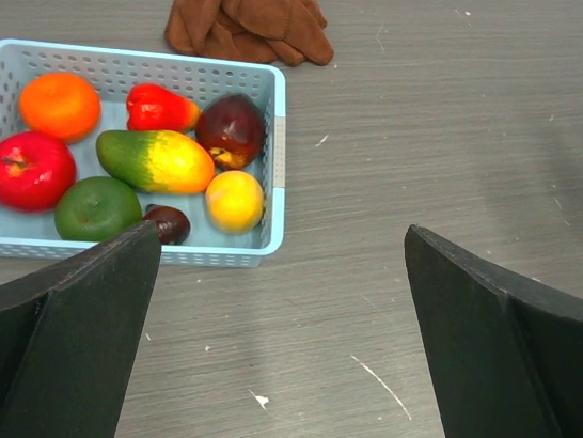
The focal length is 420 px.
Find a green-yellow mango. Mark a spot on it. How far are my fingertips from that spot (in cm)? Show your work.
Where the fingertips would meet: at (281, 231), depth ≈ 14.9 cm
Green-yellow mango: at (155, 160), depth ≈ 40.0 cm
Ahead = object depth − fingertip depth = 40.0 − 14.9 = 25.1 cm
Right of the fingertips ≈ -12.4 cm
Down from the fingertips ≈ -3.9 cm
Total distance = √(ahead² + right² + down²) = √(25.1² + (-12.4)² + (-3.9)²) = 28.3 cm
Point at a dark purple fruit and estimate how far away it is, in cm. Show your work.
Location: (231, 129)
Opposite edges: (211, 104), (254, 159)
Size in pixels = √((254 − 211)² + (159 − 104)²) = 70 px
Physical size ≈ 7.2 cm
Distance = focal length × physical size / size in pixels = 420 × 7.2 / 70 = 43.2 cm
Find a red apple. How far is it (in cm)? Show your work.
Location: (29, 170)
Opposite edges: (1, 205), (55, 137)
Size in pixels = √((55 − 1)² + (205 − 137)²) = 87 px
Physical size ≈ 7.8 cm
Distance = focal length × physical size / size in pixels = 420 × 7.8 / 87 = 37.7 cm
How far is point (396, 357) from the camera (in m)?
0.418
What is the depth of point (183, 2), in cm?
55.1
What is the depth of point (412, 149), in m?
0.530
